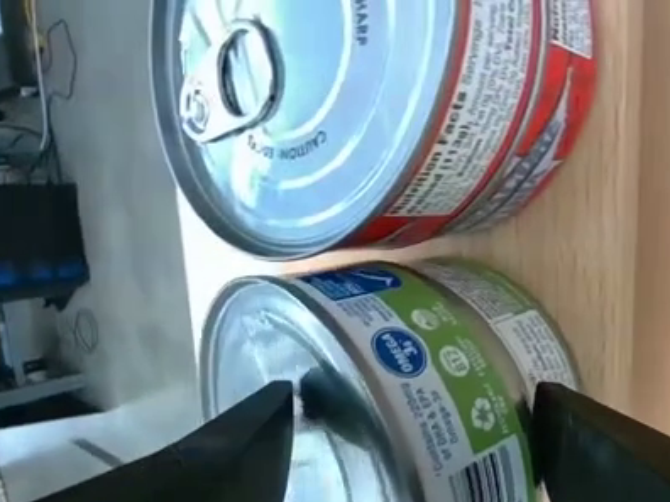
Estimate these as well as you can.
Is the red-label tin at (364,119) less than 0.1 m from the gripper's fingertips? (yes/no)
yes
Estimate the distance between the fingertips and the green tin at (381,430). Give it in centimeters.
~1.9 cm
